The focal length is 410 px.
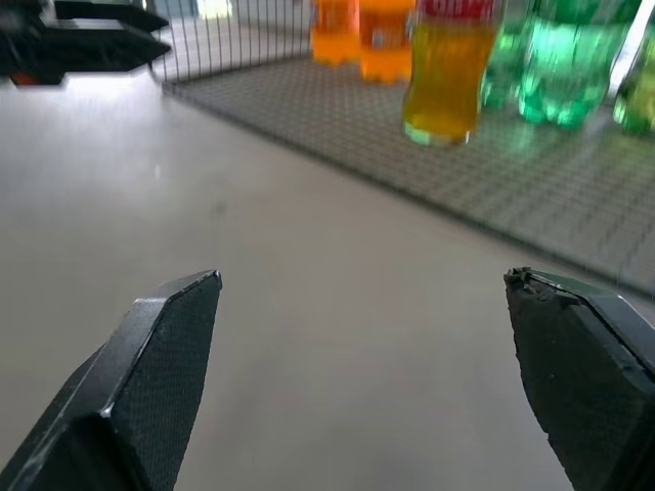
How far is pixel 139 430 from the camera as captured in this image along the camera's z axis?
6.2 centimetres

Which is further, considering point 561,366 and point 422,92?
point 422,92

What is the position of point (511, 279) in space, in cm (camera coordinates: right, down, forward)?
(4.5, 0.8, 9.8)

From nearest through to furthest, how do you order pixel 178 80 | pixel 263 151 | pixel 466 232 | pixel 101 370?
pixel 101 370, pixel 466 232, pixel 263 151, pixel 178 80

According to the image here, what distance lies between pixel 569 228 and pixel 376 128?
0.177 m

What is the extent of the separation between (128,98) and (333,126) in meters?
0.230

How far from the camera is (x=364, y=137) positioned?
0.323 m

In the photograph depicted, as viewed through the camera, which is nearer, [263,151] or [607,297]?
[607,297]

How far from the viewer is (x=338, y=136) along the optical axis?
0.326 m

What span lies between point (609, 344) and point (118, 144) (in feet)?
1.148

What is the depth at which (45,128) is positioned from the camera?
356 mm

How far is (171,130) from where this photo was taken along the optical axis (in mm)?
347

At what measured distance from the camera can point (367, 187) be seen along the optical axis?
25.9cm

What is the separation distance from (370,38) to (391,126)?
0.465ft

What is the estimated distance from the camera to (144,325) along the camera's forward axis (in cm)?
7.0

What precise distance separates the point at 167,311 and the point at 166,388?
13 millimetres

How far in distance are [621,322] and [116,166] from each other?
31.0 centimetres

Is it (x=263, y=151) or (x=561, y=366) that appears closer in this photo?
(x=561, y=366)

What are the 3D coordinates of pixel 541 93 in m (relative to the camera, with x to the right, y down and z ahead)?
(0.172, -0.119, 0.316)

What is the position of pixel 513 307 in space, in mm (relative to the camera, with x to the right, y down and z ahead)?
(45, 15, 97)

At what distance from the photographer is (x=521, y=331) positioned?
0.092 metres

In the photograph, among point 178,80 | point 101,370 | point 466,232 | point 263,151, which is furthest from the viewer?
point 178,80

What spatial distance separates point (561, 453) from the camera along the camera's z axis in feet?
0.248
